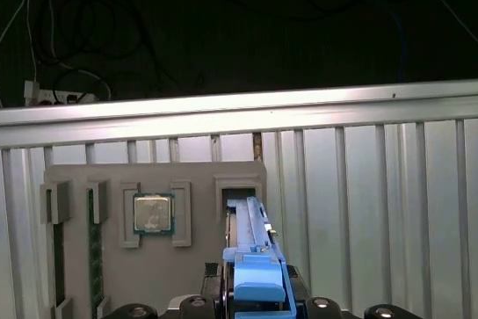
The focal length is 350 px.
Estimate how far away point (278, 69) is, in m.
1.161
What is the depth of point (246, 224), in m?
0.192
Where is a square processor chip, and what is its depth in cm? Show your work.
Pixel: (154, 209)
Edge pixels: (153, 193), (153, 233)
Span in pixels = 233 - 193 = 40 px
Real span ~ 3.6 cm
Depth = focal length * real span / span in pixels = 350 * 3.6 / 40 = 31.5 cm
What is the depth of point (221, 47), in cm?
115.5
